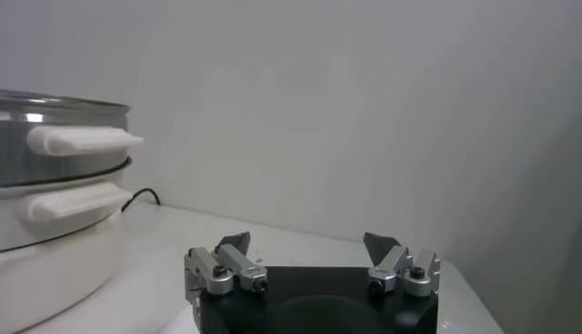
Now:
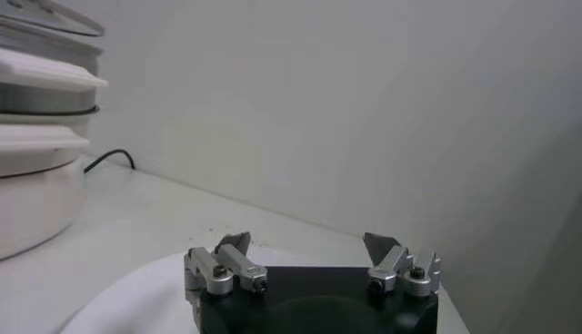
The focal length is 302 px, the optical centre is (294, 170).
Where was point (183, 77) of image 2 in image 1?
[198, 114]
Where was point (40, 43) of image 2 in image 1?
[86, 114]
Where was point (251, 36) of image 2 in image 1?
[258, 69]
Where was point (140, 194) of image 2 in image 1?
[171, 230]
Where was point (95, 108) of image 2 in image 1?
[128, 159]
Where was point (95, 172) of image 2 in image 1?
[127, 213]
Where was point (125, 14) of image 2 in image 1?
[138, 62]
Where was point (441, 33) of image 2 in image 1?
[439, 46]
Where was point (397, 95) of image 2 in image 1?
[404, 109]
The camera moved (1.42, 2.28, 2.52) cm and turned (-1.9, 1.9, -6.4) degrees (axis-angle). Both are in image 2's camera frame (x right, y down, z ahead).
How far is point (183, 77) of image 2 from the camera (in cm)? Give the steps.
Match in image 1: (198, 114)
Lens distortion: small
With the camera's turn undone = (198, 114) rotated by (1.9, -1.9, 6.4) degrees = (194, 92)
Disparity in y = 92 − 77 = 15 px
Pixels from centre = 92 − 170 = -78 px
Depth = (focal length × move down − pixels from centre × move ahead) / disparity = (302 × 2.28 − (-78) × 2.52) / 15 = (688.56 − (-196.56)) / 15 = 885.12 / 15 = 59.0 cm
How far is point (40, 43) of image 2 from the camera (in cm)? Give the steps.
Match in image 1: (86, 114)
Lens distortion: small
With the camera's turn undone = (86, 114) rotated by (1.9, -1.9, 6.4) degrees = (78, 78)
Disparity in x = 78 − 40 = 38 px
Pixels from centre = 78 − 294 = -216 px
Depth = (focal length × move right − pixels from centre × move ahead) / disparity = (302 × 1.42 − (-216) × 2.52) / 38 = (428.84 − (-544.32)) / 38 = 973.16 / 38 = 25.6 cm
